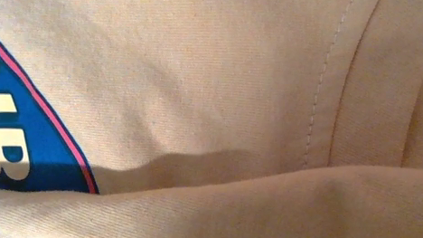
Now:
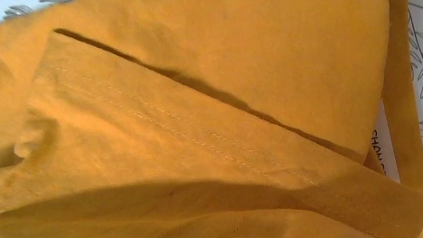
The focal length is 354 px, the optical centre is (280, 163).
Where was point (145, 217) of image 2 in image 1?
out of view
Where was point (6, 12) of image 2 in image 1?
out of view
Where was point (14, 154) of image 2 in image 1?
out of view
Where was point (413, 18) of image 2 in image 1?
out of view
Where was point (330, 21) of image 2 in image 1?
out of view
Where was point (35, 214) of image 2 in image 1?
out of view
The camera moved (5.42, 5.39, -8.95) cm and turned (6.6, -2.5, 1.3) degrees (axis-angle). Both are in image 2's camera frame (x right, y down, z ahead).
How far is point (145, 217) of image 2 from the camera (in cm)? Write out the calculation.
Same point in image 1: out of view, so can't triangulate
Estimated depth ≈ 17.0 cm
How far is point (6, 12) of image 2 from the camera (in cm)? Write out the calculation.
Same point in image 1: out of view, so can't triangulate
Estimated depth ≈ 20.7 cm
